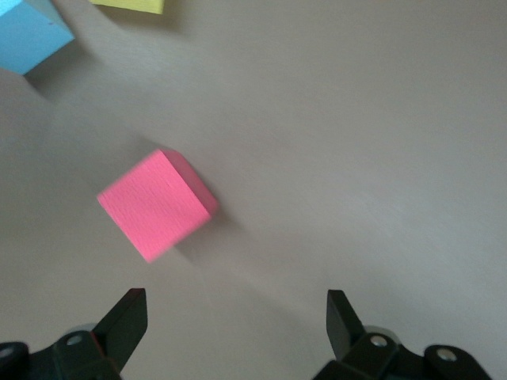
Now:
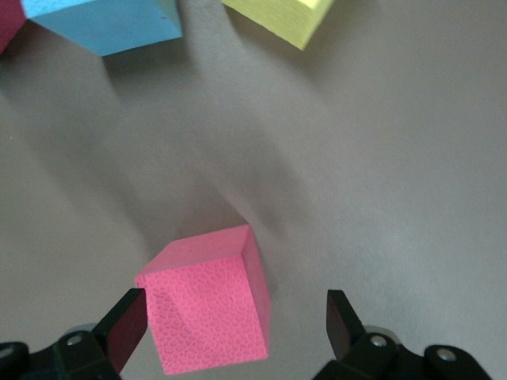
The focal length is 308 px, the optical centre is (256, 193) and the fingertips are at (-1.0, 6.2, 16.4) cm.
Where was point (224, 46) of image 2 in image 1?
[106, 33]
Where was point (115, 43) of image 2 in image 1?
[28, 59]
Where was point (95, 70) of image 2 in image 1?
[22, 86]
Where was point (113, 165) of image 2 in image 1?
[62, 149]
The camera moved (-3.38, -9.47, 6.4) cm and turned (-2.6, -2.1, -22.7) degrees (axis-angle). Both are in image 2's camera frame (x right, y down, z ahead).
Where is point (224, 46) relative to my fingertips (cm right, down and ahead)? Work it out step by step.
Same point in image 1: (106, 33)
Lens distortion: small
Corrected for the turn = (106, 33) rotated by (2.6, 2.1, 22.7) degrees = (192, -27)
Parallax in y = -27 − 46 = -73 px
Pixels from centre = -27 − 193 = -220 px
Depth = (focal length × move down − pixels from centre × move ahead) ÷ parallax = (308 × (-9.47) − (-220) × 6.4) ÷ (-73) = (-2916.76 − (-1408)) ÷ (-73) = -1508.76 ÷ (-73) = 20.7 cm
Right of the camera = (x − centre x) × depth ÷ focal length = (224 − 256) × 20.7 ÷ 308 = -2.2 cm
Down from the camera = (y − centre y) × depth ÷ focal length = (46 − 193) × 20.7 ÷ 308 = -9.9 cm
From the fingertips = (right, down, depth) − fingertips = (-2.2, -9.9, 20.7) − (-1.0, 6.2, 16.4) = (-1.2, -16.1, 4.3) cm
Would the fingertips close on that exact spot? no
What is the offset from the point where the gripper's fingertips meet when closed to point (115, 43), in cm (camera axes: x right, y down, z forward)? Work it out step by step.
Same point in image 1: (28, 59)
Lens distortion: small
Corrected for the turn = (28, 59) rotated by (2.6, 2.1, 22.7) degrees = (110, -31)
Parallax in y = -31 − 43 = -74 px
Pixels from centre = -31 − 193 = -224 px
Depth = (focal length × move down − pixels from centre × move ahead) ÷ parallax = (308 × (-9.47) − (-224) × 6.4) ÷ (-74) = (-2916.76 − (-1433.6)) ÷ (-74) = -1483.16 ÷ (-74) = 20.0 cm
Right of the camera = (x − centre x) × depth ÷ focal length = (115 − 256) × 20.0 ÷ 308 = -9.2 cm
Down from the camera = (y − centre y) × depth ÷ focal length = (43 − 193) × 20.0 ÷ 308 = -9.7 cm
From the fingertips = (right, down, depth) − fingertips = (-9.2, -9.7, 20.0) − (-1.0, 6.2, 16.4) = (-8.2, -15.9, 3.6) cm
Would the fingertips close on that exact spot? no
